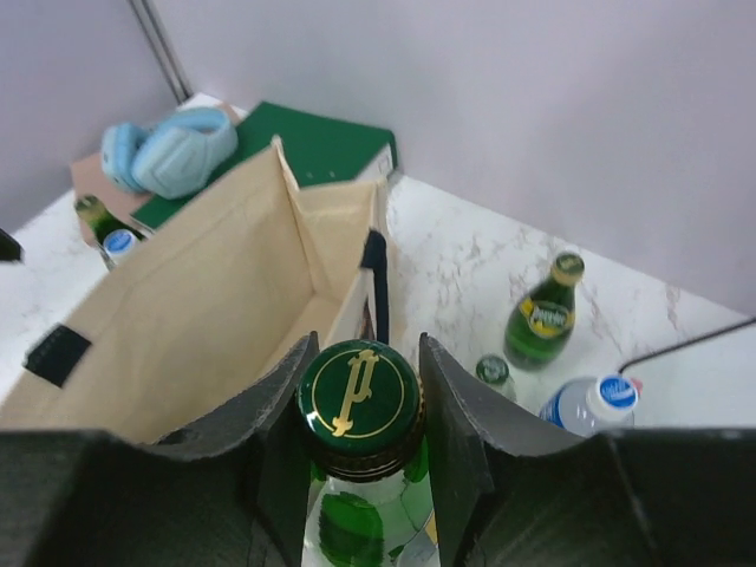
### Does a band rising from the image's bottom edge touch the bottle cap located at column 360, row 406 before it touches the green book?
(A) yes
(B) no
A

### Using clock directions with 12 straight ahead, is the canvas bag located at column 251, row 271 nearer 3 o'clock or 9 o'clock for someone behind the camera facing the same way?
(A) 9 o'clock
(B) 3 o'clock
A

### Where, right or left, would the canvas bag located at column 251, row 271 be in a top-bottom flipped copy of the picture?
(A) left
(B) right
A

